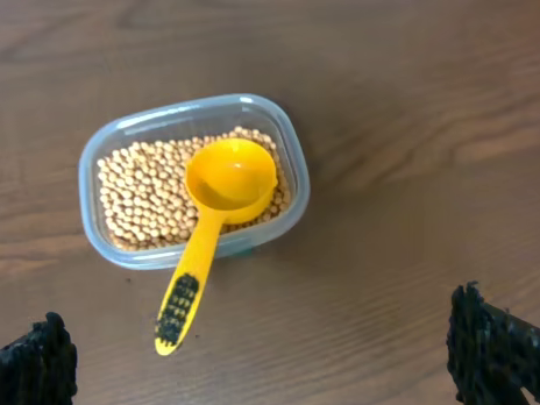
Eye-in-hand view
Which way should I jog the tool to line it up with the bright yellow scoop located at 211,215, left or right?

Going by the photo, left.

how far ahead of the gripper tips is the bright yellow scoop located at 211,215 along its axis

155 mm from the fingertips.

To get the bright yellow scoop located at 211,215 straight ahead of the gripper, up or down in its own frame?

It's down in the gripper's frame.

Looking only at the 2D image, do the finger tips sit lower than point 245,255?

Yes.

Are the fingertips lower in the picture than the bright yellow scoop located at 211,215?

Yes.

